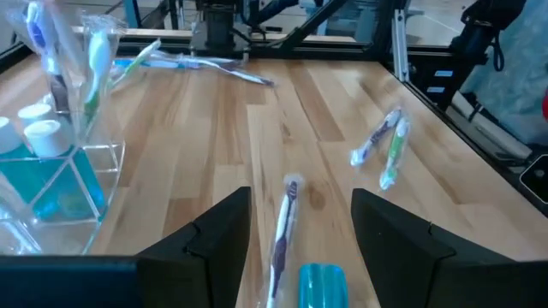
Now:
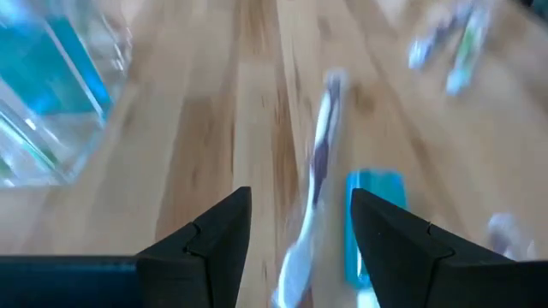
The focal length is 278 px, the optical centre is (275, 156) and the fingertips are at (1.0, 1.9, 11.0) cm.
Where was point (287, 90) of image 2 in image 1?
[254, 190]
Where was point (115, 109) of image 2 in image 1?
[109, 212]
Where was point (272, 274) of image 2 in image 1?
out of view
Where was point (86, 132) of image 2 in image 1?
[84, 235]
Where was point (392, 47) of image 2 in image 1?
[340, 150]
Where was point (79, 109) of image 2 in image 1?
[78, 216]
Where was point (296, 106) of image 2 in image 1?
[262, 204]
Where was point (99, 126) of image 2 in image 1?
[96, 228]
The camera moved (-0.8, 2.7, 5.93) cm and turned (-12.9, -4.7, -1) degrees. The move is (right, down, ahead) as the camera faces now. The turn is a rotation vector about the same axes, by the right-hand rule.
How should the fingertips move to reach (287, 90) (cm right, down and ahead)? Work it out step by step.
Same point in image 1: (254, 190)
Lens distortion: small
With the camera's turn undone = (254, 190) rotated by (12.9, 4.7, 1) degrees = (277, 127)
Disparity in y = 127 - 90 = 37 px
Pixels from centre = 127 - 156 = -29 px
Depth = (focal length * move down - pixels from centre * move ahead) / disparity = (278 * 2.7 - (-29) * 5.93) / 37 = (750.6 - (-171.97)) / 37 = 922.57 / 37 = 24.9 cm
Right of the camera = (x - centre x) * depth / focal length = (287 - 275) * 24.9 / 278 = 1.1 cm
Down from the camera = (y - centre y) * depth / focal length = (90 - 156) * 24.9 / 278 = -5.9 cm
Offset = (right, down, depth) - fingertips = (1.1, -5.9, 24.9) - (1.0, 1.9, 11.0) = (0.1, -7.8, 13.9) cm
Would the fingertips close on that exact spot? no
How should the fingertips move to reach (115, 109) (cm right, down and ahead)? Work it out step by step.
Same point in image 1: (109, 212)
Lens distortion: small
With the camera's turn undone = (109, 212) rotated by (12.9, 4.7, 1) degrees = (141, 145)
Disparity in y = 145 - 109 = 36 px
Pixels from centre = 145 - 156 = -11 px
Depth = (focal length * move down - pixels from centre * move ahead) / disparity = (278 * 2.7 - (-11) * 5.93) / 36 = (750.6 - (-65.23)) / 36 = 815.83 / 36 = 22.7 cm
Right of the camera = (x - centre x) * depth / focal length = (115 - 275) * 22.7 / 278 = -13.1 cm
Down from the camera = (y - centre y) * depth / focal length = (109 - 156) * 22.7 / 278 = -3.8 cm
Offset = (right, down, depth) - fingertips = (-13.1, -3.8, 22.7) - (1.0, 1.9, 11.0) = (-14.1, -5.7, 11.7) cm
Would the fingertips close on that exact spot? no
